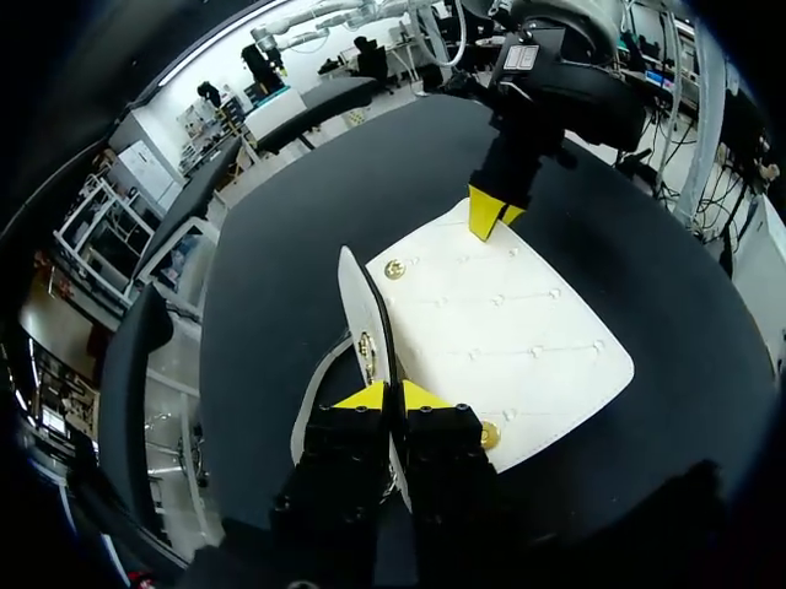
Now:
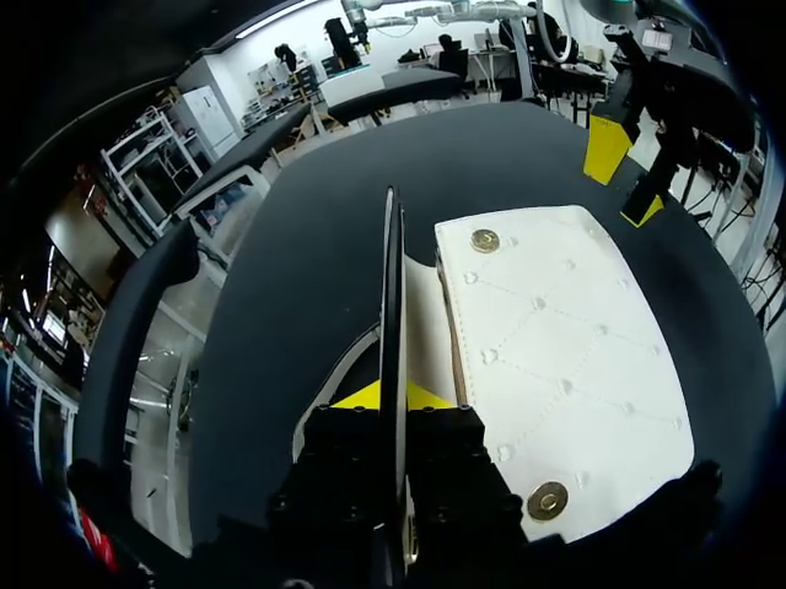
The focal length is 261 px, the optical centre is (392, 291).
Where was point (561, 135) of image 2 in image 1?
[474, 121]
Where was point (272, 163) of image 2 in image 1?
[216, 204]
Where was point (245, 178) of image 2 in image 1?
[194, 229]
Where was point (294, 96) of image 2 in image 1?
[224, 131]
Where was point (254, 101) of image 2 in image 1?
[187, 145]
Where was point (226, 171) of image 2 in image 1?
[175, 226]
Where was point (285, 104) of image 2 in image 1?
[217, 142]
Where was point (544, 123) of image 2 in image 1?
[457, 113]
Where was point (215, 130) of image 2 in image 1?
[156, 184]
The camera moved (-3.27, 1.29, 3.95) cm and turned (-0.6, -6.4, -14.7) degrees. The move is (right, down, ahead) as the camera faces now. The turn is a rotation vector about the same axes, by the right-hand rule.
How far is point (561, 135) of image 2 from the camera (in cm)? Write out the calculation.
Same point in image 1: (474, 121)
Lens distortion: too large to triangulate
Depth by eye ≈ 34.6 cm
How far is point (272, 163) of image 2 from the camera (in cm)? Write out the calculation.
Same point in image 1: (216, 204)
Lens distortion: too large to triangulate
Depth by eye ≈ 320.1 cm
